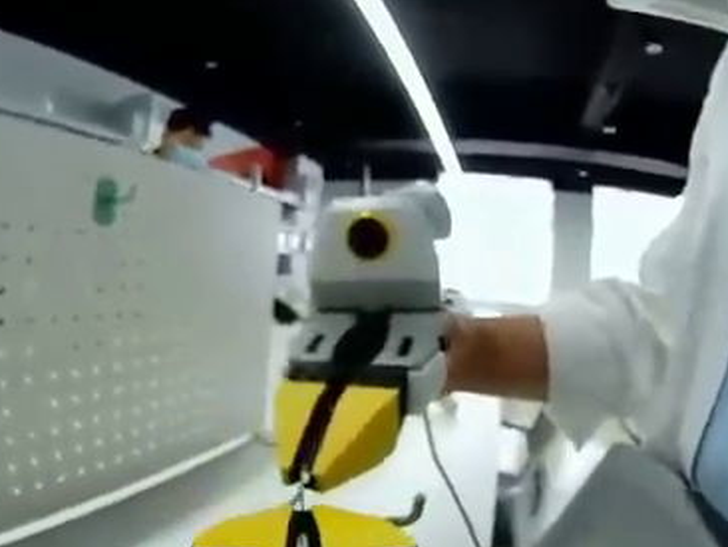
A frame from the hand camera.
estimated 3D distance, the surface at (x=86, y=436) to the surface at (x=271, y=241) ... 0.39 m
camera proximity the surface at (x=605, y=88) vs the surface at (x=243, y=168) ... The surface at (x=605, y=88)
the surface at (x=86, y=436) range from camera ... 0.32 m
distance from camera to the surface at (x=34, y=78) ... 2.05 m
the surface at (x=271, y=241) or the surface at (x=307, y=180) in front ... The surface at (x=271, y=241)
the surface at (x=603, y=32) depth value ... 2.28 m
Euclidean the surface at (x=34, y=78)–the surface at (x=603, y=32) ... 3.97 m
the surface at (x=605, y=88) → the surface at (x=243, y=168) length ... 3.64 m
